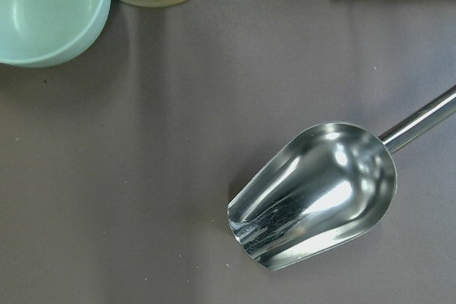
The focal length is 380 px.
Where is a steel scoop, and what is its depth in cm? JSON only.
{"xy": [313, 196], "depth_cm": 31.6}
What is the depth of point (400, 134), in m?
0.300
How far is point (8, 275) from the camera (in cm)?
34.0
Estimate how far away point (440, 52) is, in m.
0.346
